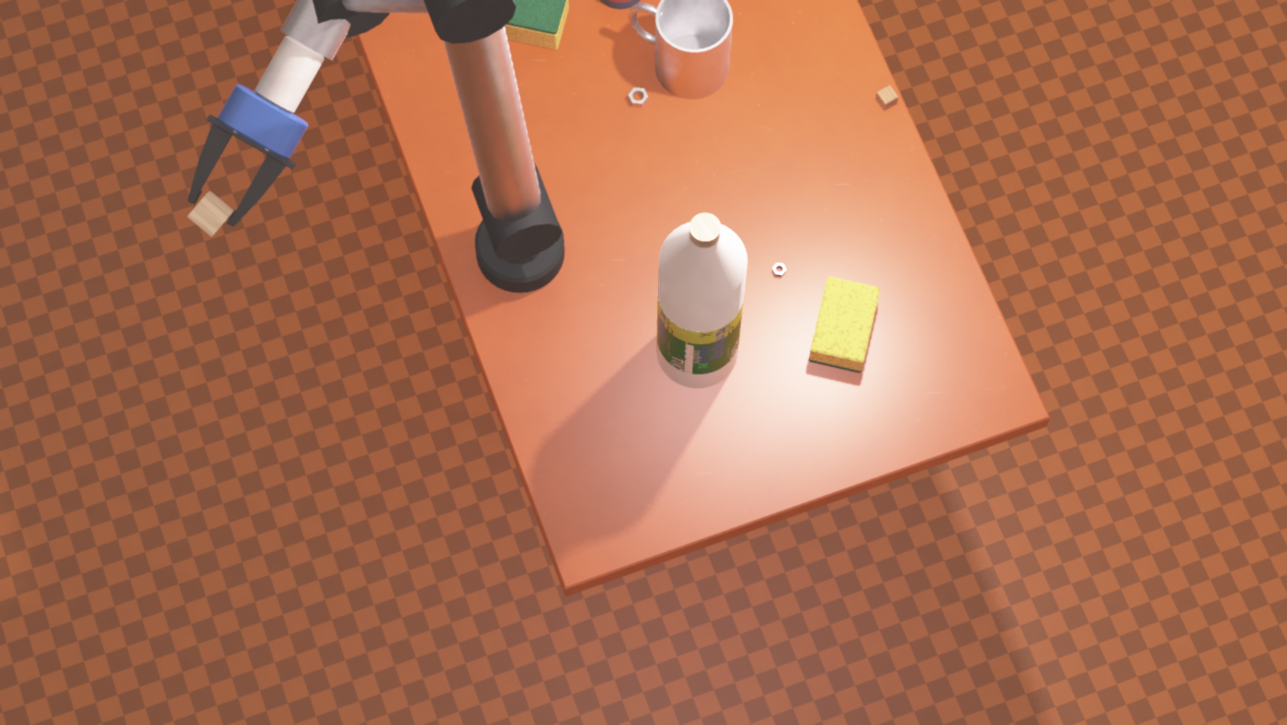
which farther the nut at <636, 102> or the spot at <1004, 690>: The spot at <1004, 690>.
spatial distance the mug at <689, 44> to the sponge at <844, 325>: 0.39 m.
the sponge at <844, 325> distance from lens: 2.70 m.
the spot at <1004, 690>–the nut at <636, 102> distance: 1.06 m.
